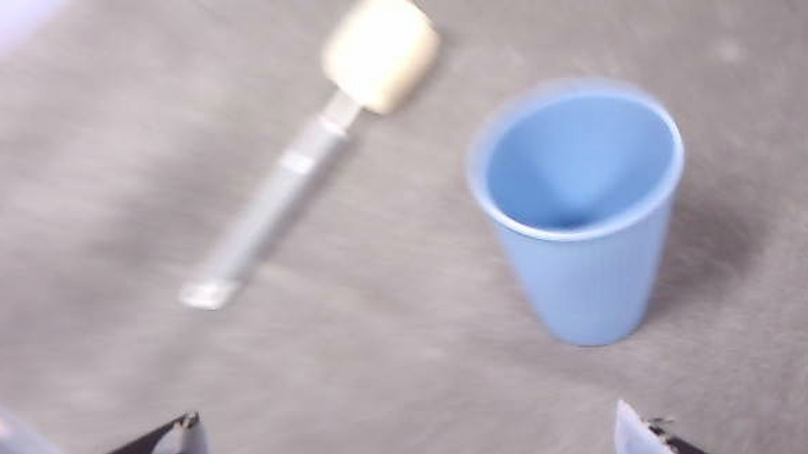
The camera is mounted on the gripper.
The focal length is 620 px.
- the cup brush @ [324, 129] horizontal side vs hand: left
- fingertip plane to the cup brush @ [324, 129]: 15in
